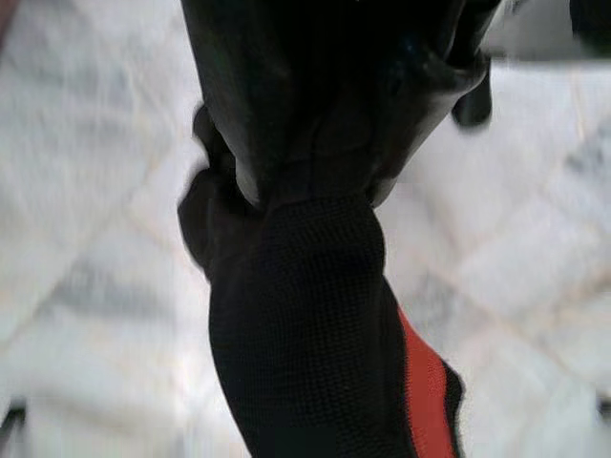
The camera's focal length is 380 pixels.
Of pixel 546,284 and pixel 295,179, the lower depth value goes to pixel 295,179.
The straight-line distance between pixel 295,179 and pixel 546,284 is 77 centimetres.
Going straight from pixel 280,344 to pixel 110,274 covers 62 centimetres.
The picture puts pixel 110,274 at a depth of 61 centimetres.
